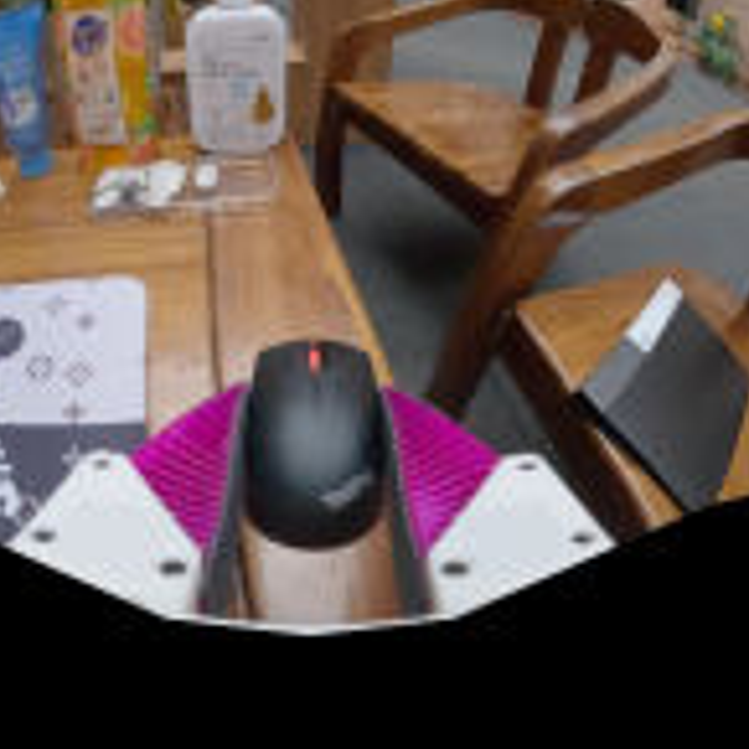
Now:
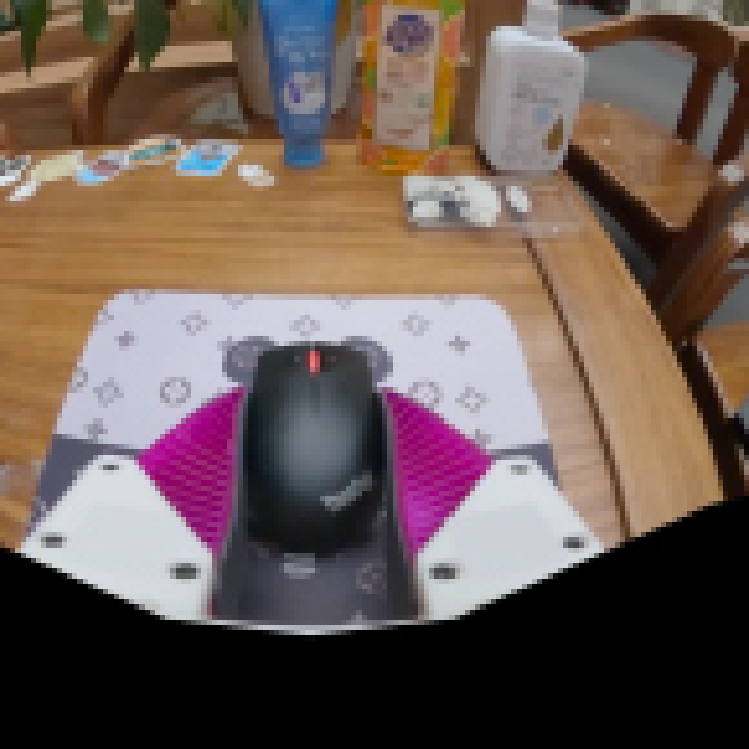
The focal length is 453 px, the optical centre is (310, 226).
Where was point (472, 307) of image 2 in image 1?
[113, 286]
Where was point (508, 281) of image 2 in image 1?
[165, 259]
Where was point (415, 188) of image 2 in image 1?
[107, 180]
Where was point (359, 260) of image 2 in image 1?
[35, 252]
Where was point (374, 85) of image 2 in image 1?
[71, 89]
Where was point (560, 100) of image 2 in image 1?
[257, 69]
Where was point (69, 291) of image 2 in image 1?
out of view
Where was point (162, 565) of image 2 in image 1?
on the gripper
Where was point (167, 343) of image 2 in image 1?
out of view
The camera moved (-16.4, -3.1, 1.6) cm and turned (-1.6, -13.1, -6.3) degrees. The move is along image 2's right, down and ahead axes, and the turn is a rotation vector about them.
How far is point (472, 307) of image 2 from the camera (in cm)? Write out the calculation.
In image 1: (113, 286)
Lens distortion: too large to triangulate
Depth by eye ≈ 26.8 cm
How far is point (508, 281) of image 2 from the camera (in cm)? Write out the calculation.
In image 1: (165, 259)
Lens distortion: too large to triangulate
Depth by eye ≈ 28.6 cm
